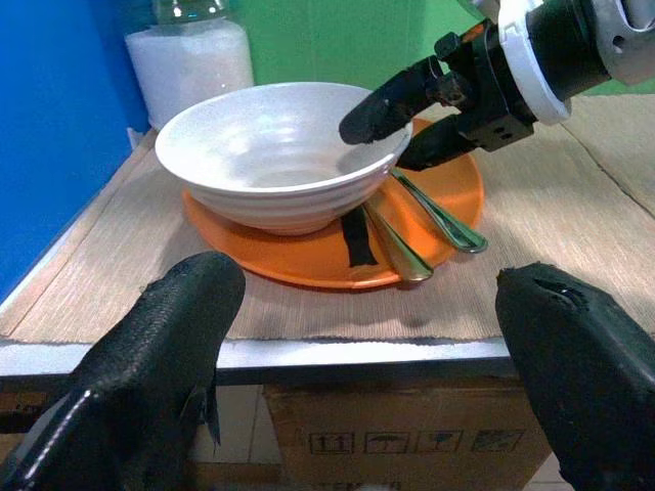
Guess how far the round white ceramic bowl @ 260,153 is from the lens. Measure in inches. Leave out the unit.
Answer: 12.6
